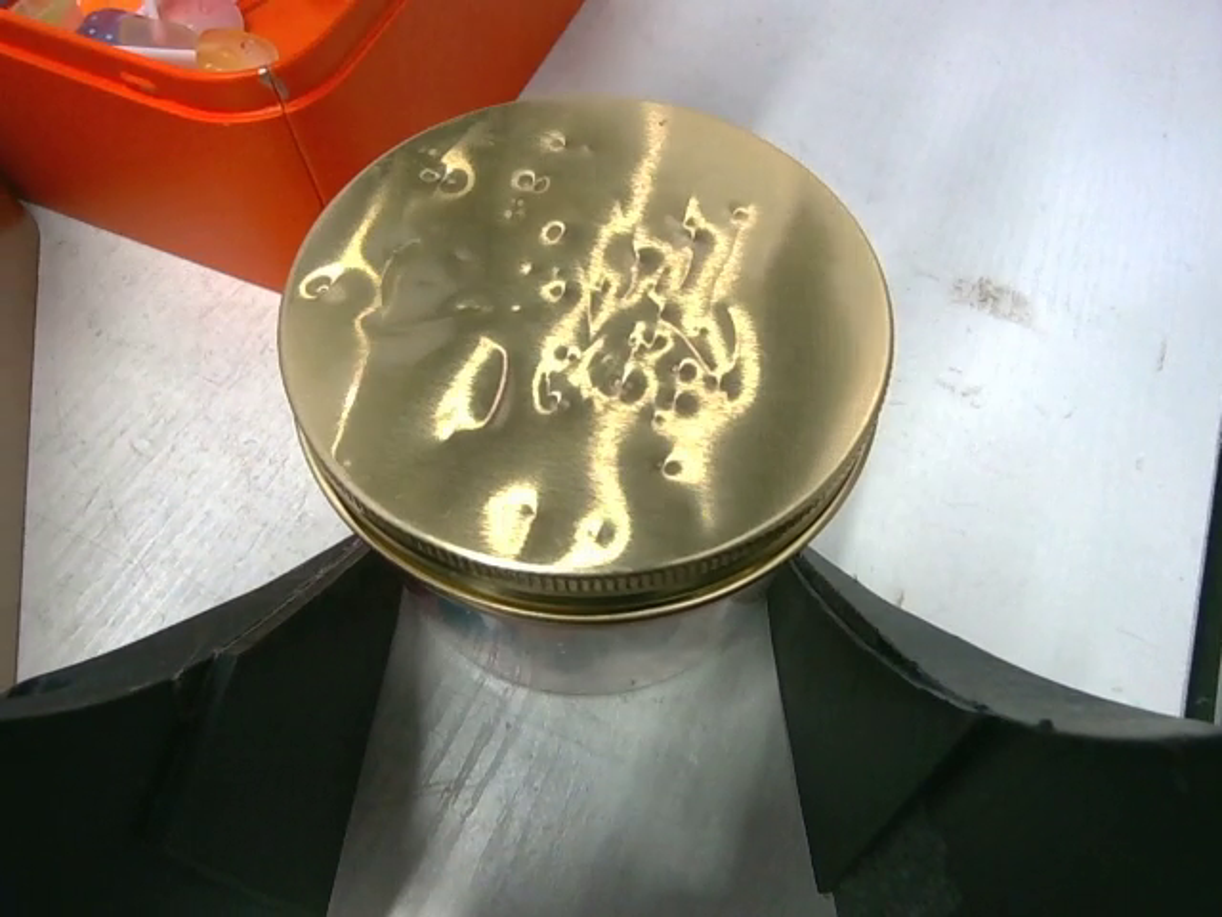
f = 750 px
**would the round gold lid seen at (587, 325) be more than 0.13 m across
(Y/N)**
N

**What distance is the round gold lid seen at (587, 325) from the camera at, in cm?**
about 9.7 cm

